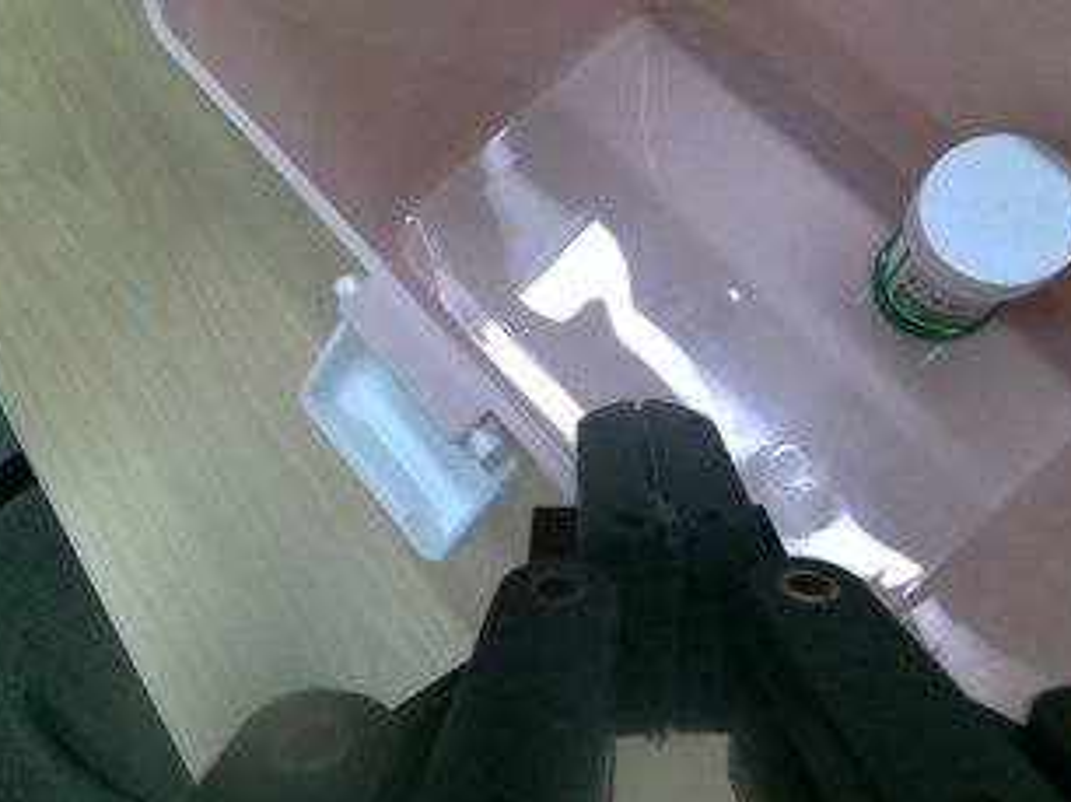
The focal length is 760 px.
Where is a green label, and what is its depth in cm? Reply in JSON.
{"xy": [936, 302], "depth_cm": 21.6}
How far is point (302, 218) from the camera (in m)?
0.282
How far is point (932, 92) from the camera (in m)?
0.220
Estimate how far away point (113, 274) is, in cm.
28.8
